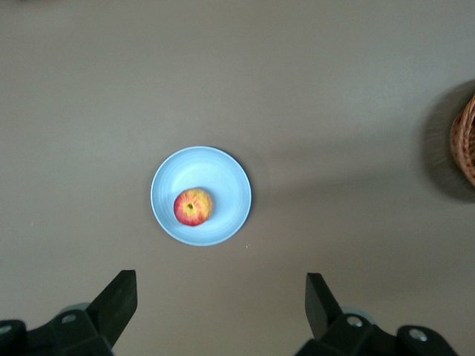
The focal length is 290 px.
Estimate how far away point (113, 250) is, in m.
0.606
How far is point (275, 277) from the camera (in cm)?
61.6
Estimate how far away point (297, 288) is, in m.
0.620
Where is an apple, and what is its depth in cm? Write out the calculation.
Location: (194, 203)
Edges: (174, 206), (212, 206)
Size in pixels = 212 - 174 = 38 px
Actual size ~ 7.2 cm
Distance from the camera = focal length * actual size / size in pixels = 290 * 7.2 / 38 = 54.9 cm
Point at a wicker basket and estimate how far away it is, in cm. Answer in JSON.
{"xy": [462, 133], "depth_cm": 51.6}
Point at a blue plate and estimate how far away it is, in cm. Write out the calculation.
Location: (203, 167)
Edges: (151, 196), (251, 196)
Size in pixels = 251 - 151 = 100 px
Actual size ~ 19.9 cm
Distance from the camera = focal length * actual size / size in pixels = 290 * 19.9 / 100 = 57.7 cm
